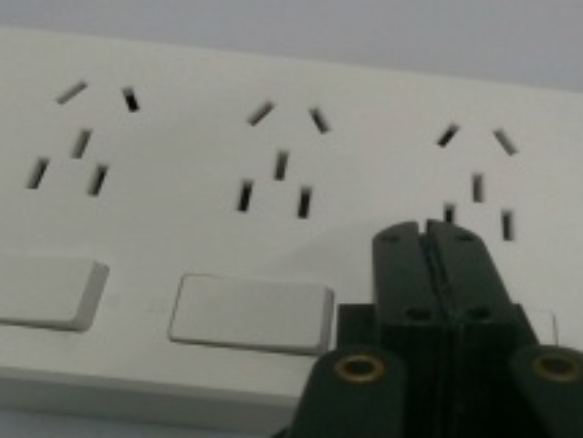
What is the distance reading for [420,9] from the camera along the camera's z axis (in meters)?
0.20

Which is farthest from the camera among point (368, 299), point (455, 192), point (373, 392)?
point (455, 192)

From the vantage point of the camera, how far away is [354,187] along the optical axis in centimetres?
12.9

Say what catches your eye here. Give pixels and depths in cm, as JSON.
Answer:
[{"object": "white power strip", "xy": [192, 203], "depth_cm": 12.7}]

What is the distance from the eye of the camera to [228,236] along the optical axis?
123 mm

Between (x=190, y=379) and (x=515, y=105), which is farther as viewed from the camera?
(x=515, y=105)

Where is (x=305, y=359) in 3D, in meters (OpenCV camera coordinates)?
(0.003, 0.026, 0.108)

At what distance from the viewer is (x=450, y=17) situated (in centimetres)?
19.3

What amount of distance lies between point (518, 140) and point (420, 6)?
0.08 meters

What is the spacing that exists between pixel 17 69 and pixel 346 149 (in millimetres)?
79

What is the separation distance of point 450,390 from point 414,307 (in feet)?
0.04

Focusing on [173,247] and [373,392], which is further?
[173,247]

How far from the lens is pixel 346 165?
0.433 ft

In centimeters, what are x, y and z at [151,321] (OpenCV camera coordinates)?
(-2.5, 1.9, 11.3)

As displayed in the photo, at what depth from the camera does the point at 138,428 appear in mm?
126

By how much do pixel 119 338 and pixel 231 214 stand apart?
3.3cm

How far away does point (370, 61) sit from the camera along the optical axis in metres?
0.18

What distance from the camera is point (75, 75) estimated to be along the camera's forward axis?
0.480 feet
